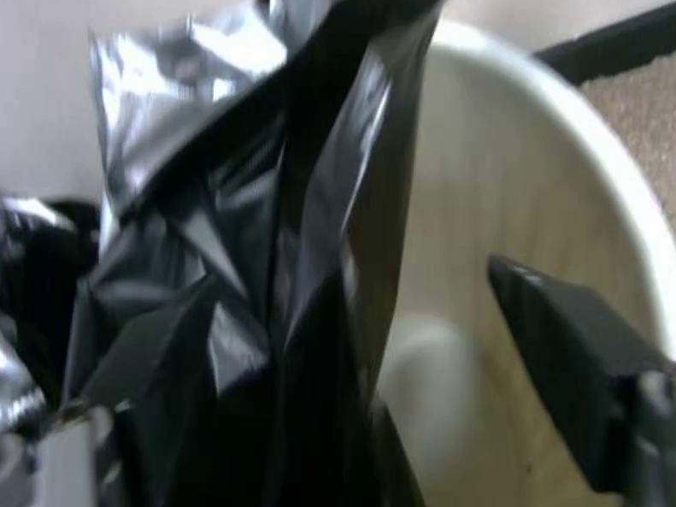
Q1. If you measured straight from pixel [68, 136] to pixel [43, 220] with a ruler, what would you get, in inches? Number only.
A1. 4.2

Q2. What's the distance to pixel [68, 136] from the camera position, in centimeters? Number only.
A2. 49.7

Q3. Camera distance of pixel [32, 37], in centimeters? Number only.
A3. 40.5

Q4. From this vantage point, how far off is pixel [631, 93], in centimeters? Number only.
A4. 45.3

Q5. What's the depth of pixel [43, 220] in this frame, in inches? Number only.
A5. 17.0

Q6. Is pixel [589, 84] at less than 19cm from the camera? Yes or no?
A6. no

